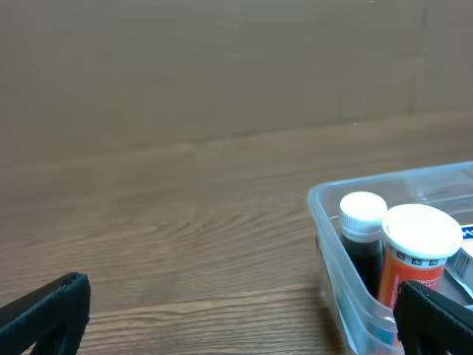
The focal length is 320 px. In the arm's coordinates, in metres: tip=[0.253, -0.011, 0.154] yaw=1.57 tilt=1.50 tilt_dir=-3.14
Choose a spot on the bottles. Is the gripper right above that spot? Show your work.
Bottles: pixel (421, 251)
Going straight down, the gripper lands: below the picture
Offset right in the picture ≈ 0.076 m
Offset up in the picture ≈ 0.037 m
Picture right, in the arm's axes = (cos(yaw), sin(yaw)) = (cos(1.57), sin(1.57)) = (0.001, 1.000)
Picture up, in the arm's axes = (-sin(yaw), cos(yaw)) = (-1.000, 0.001)
Move = offset right * picture right + offset up * picture up = 0.076 * (0.001, 1.000) + 0.037 * (-1.000, 0.001) = (-0.037, 0.076) m
Goal = tip + move = (0.253, -0.011) + (-0.037, 0.076) = (0.216, 0.065) m
Distance to move = sqrt((-0.037)^2 + 0.076^2) = 0.085 m
Lined up (within 0.02 m)? 0.085 >= 0.02, so no
